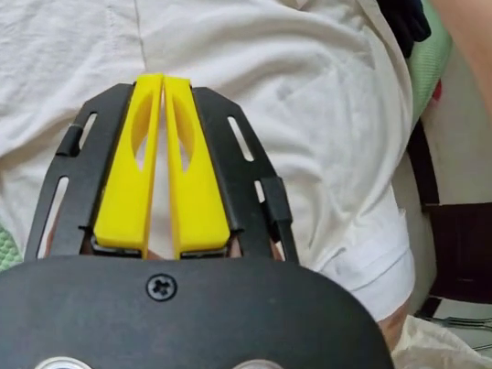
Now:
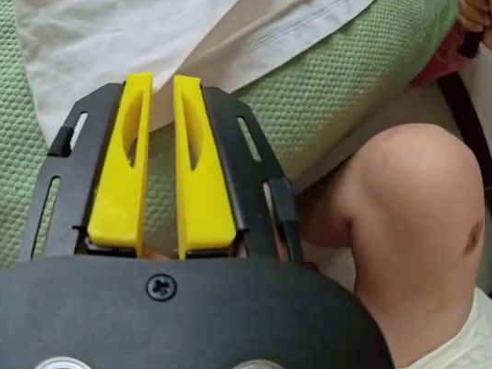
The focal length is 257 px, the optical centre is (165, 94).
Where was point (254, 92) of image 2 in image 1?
hidden
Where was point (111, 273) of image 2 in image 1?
on the gripper
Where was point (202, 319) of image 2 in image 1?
on the gripper
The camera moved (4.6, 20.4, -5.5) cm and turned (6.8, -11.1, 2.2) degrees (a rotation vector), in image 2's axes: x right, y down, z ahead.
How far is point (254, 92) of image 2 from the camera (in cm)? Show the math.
Same point in image 1: hidden, so can't triangulate
Depth ≈ 23.0 cm
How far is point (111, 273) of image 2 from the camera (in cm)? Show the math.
Same point in image 1: it moves with the camera, so can't triangulate
Depth ≈ 4.9 cm
